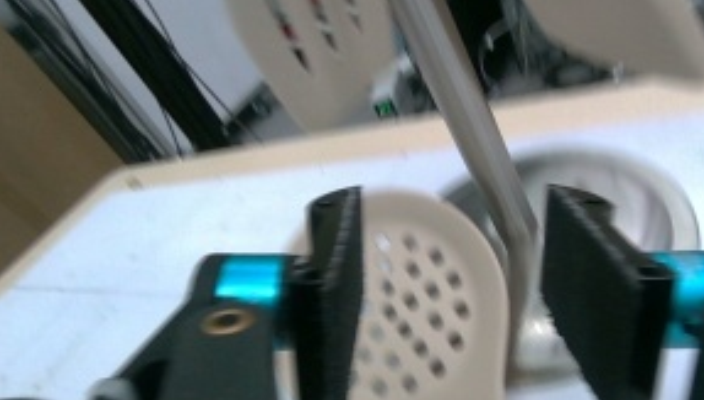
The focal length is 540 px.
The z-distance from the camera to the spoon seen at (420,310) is 21.7 centimeters.
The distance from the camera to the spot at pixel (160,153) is 153.4 centimeters.
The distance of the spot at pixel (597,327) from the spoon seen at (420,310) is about 13.6 centimeters.
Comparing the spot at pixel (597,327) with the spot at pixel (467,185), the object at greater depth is the spot at pixel (467,185).
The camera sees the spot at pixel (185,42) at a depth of 223.3 centimeters.
